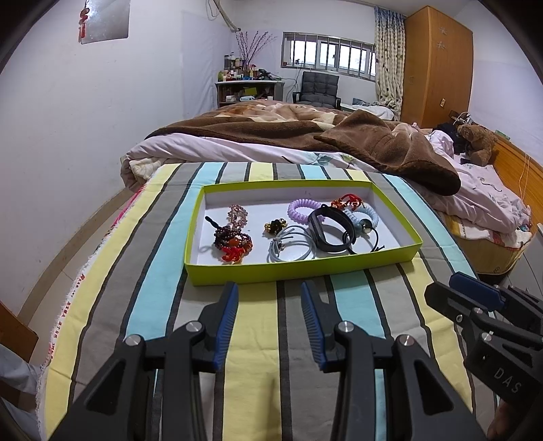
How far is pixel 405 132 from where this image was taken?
23.33 inches

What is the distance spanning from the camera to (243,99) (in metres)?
2.058

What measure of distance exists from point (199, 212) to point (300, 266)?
0.490 feet

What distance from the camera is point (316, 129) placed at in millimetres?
751

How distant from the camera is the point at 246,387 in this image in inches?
5.14

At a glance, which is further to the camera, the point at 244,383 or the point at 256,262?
the point at 256,262

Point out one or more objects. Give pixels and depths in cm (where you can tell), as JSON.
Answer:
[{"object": "black chair", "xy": [318, 88], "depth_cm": 197.6}, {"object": "tall wooden wardrobe", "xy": [437, 68]}, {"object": "barred window", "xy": [328, 56]}, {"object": "bed", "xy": [485, 204]}, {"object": "green tray", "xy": [298, 268], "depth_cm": 19.8}, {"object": "patterned curtain", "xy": [389, 57]}]

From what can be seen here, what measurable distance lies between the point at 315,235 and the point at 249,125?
24.81 inches

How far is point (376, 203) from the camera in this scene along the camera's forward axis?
0.310 meters

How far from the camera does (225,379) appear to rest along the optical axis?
0.134 m

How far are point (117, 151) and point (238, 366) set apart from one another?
145.7 centimetres

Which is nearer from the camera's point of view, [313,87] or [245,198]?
[245,198]

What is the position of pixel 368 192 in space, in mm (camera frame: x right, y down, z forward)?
(171, -70, 324)

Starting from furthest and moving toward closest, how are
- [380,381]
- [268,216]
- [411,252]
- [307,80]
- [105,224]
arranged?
[307,80] > [105,224] > [268,216] > [411,252] > [380,381]

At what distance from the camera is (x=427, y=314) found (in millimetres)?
172

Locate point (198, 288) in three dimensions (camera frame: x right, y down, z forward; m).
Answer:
(-0.071, 0.056, 0.200)

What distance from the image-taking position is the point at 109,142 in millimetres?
932

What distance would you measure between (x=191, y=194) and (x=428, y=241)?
1.300ft
